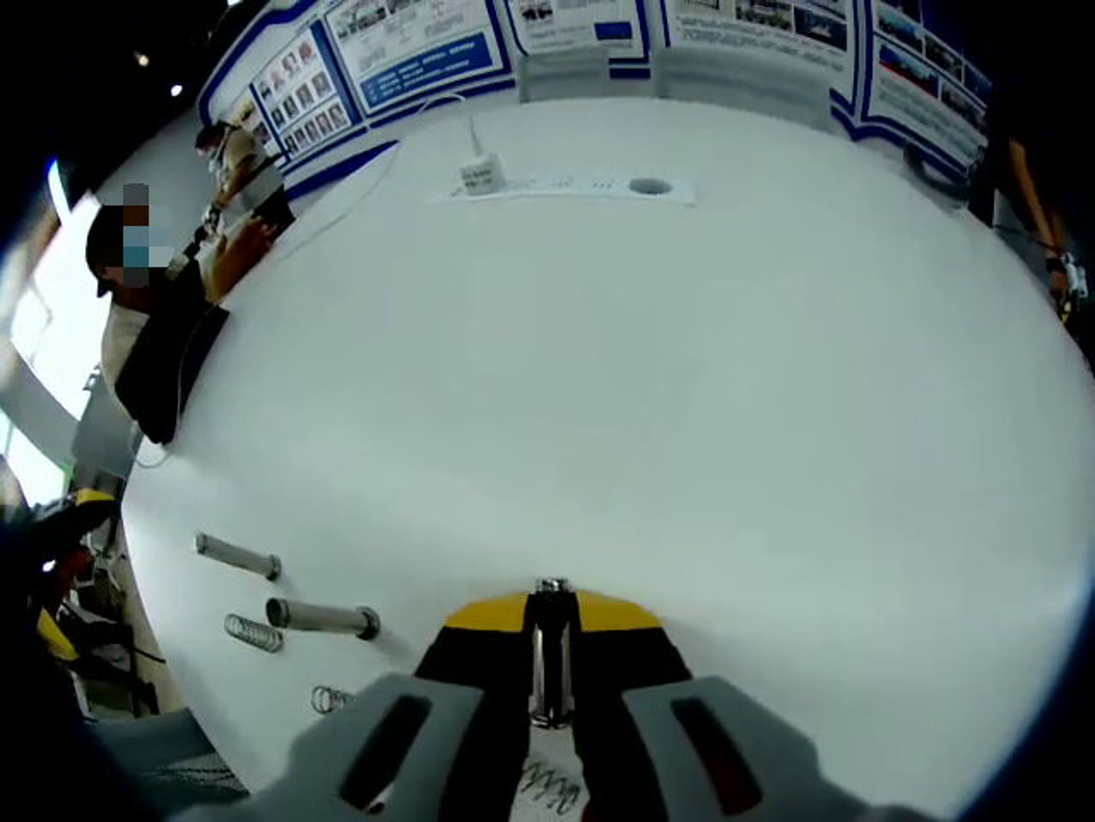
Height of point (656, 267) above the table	0in.
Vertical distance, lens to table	6in.
